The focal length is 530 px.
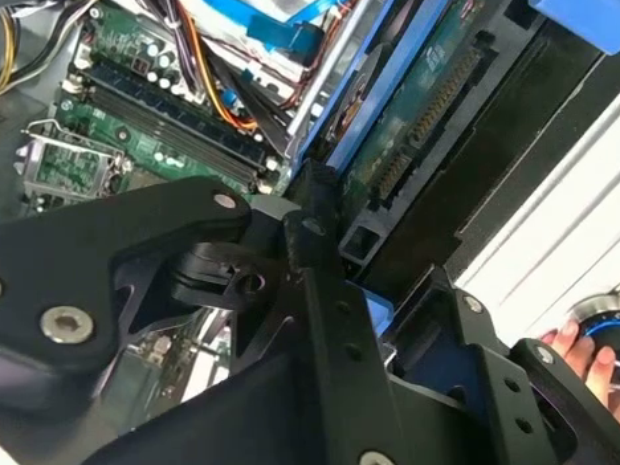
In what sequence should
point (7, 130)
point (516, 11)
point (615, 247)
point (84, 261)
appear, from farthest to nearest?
point (615, 247)
point (7, 130)
point (516, 11)
point (84, 261)

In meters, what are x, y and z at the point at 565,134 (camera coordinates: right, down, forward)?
(0.104, -0.040, 0.212)

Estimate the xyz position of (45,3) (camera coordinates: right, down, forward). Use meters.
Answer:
(-0.142, -0.124, 0.289)

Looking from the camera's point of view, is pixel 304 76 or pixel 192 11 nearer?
pixel 304 76

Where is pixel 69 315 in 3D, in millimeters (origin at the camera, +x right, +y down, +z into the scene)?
(-31, 11, 68)

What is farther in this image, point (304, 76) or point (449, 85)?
point (304, 76)

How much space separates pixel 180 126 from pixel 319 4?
0.140m

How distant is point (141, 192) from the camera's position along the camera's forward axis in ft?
0.325

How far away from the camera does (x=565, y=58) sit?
0.106 metres

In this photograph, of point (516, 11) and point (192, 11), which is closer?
point (516, 11)

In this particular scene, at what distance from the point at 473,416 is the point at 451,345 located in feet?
0.079

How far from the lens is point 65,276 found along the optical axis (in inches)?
2.89

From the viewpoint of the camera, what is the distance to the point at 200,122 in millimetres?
373

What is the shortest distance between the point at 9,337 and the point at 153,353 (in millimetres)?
429

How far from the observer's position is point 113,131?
0.395 metres

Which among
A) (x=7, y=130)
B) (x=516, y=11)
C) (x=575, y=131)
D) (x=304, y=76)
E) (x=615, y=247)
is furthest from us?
(x=615, y=247)

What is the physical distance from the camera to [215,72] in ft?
1.056

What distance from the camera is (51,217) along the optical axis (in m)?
0.082

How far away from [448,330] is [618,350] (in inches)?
15.35

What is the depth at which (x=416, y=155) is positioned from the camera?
0.392 feet

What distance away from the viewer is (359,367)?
0.252 feet

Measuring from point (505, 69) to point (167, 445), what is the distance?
0.094 meters

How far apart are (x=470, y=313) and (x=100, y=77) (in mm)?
318
